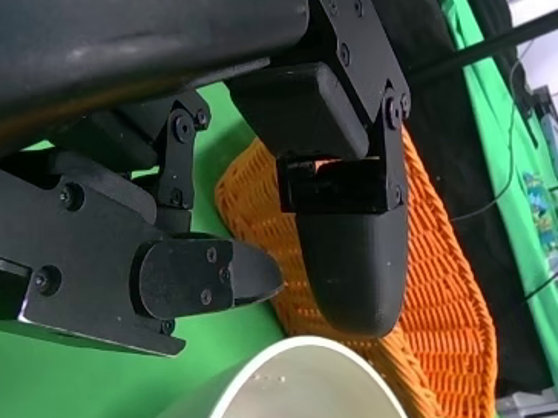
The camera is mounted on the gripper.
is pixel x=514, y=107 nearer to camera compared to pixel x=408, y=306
no
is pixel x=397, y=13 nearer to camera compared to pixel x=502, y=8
yes
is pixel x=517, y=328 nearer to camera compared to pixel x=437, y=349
no
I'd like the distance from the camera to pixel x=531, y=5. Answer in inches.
64.6
